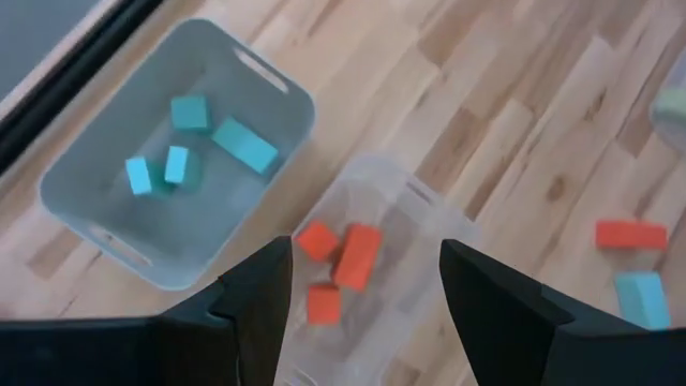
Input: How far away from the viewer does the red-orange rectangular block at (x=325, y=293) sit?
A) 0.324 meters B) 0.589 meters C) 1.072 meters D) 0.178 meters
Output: A) 0.324 meters
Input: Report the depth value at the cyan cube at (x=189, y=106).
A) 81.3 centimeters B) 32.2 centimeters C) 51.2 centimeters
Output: B) 32.2 centimeters
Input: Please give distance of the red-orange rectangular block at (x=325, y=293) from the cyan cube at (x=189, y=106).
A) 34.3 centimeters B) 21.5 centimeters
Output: B) 21.5 centimeters
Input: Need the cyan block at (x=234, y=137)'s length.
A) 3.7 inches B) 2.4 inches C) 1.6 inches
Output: B) 2.4 inches
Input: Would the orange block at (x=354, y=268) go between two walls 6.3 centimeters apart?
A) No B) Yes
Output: B) Yes
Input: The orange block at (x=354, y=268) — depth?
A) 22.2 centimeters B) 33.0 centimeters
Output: B) 33.0 centimeters
